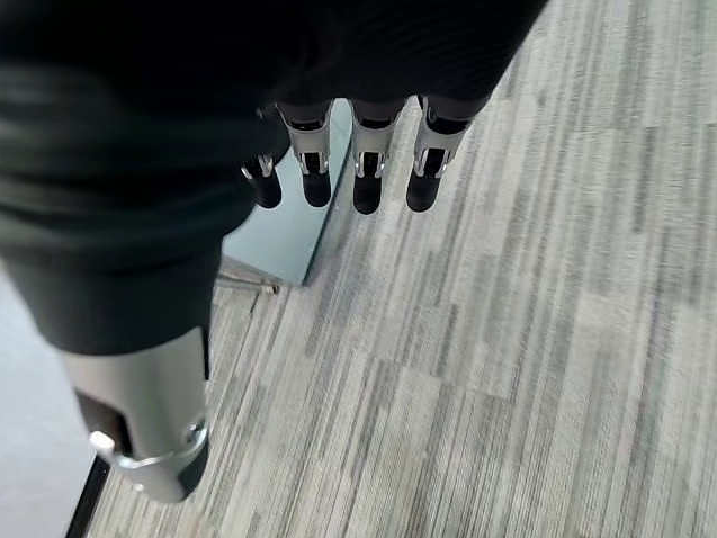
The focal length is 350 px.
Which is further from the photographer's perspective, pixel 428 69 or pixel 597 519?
pixel 597 519

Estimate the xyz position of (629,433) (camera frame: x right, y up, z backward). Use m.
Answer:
(0.365, -0.223, -0.490)

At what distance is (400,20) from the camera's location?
0.200 feet

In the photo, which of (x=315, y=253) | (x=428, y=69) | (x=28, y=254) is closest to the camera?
(x=28, y=254)

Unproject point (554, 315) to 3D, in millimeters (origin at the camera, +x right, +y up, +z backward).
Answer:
(311, -75, -582)

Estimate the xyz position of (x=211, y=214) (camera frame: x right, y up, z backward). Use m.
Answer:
(-0.025, 0.009, -0.060)

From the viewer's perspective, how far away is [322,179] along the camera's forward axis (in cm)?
16.6

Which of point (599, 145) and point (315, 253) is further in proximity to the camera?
point (315, 253)

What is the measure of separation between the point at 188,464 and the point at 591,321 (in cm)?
61.8

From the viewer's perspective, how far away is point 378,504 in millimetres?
614

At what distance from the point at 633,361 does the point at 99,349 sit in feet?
2.10

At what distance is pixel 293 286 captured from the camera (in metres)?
0.87

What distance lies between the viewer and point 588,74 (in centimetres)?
68.5

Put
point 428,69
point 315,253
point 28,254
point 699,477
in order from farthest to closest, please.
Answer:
point 315,253 > point 699,477 > point 428,69 > point 28,254

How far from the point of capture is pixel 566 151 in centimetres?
66.1

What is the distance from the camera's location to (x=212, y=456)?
835 millimetres

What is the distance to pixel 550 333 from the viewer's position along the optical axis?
57.7 centimetres

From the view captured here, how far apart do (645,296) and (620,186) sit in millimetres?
184

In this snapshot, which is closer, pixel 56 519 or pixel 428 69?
pixel 428 69

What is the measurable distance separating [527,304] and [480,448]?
0.25m

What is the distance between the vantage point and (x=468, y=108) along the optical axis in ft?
0.31

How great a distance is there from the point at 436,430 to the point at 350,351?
22.5cm

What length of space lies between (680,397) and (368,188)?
55.8cm
